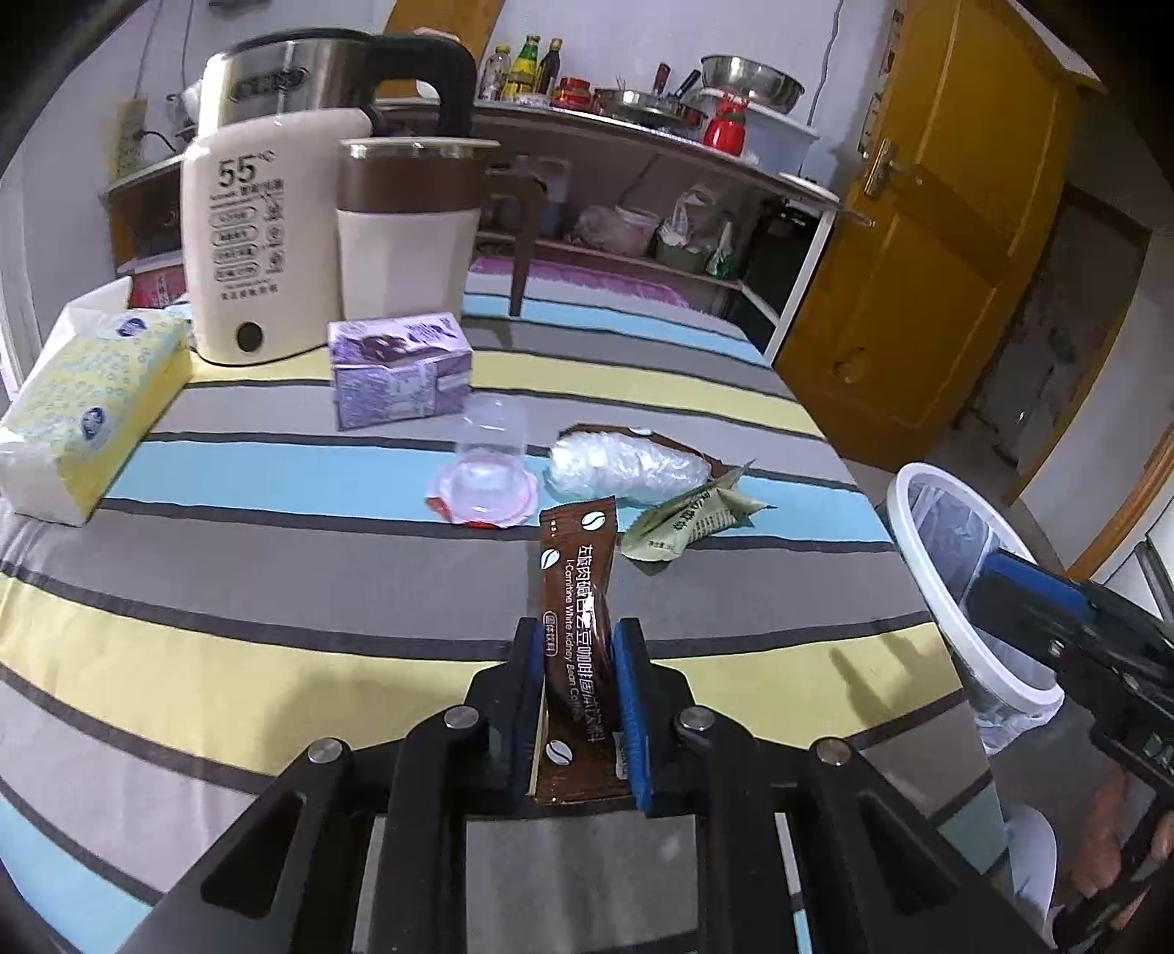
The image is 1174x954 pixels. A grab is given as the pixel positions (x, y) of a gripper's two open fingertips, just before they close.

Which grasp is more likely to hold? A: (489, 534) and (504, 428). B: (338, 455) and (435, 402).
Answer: A

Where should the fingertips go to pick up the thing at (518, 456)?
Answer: [[440, 473], [539, 468]]

